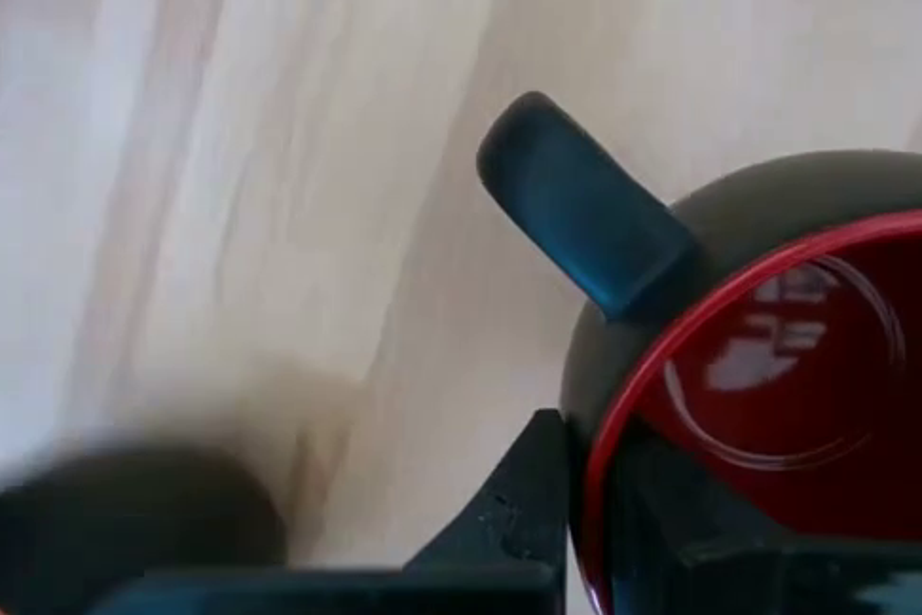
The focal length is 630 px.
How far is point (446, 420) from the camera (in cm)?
23.0
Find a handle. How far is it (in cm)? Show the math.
Position in the image: (590, 217)
Endpoints: (541, 246), (619, 168)
Size in pixels = √((619 - 541)² + (246 - 168)²) = 110 px
True size ≈ 1.5 cm
Distance from the camera = focal length · true size / size in pixels = 630 · 1.5 / 110 = 8.6 cm
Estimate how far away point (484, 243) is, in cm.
21.9
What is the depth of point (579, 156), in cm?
8.4
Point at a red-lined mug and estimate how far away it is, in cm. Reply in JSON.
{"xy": [847, 323], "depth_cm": 13.2}
